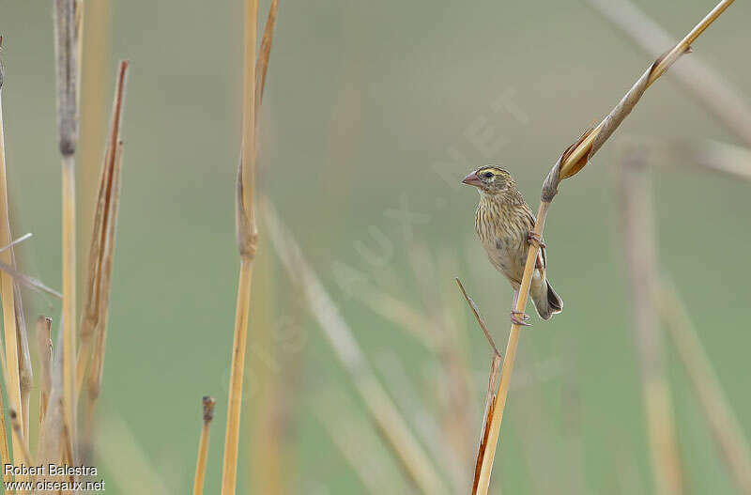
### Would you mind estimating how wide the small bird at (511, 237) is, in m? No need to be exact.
About 0.04 m

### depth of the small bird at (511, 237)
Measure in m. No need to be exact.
About 1.06 m

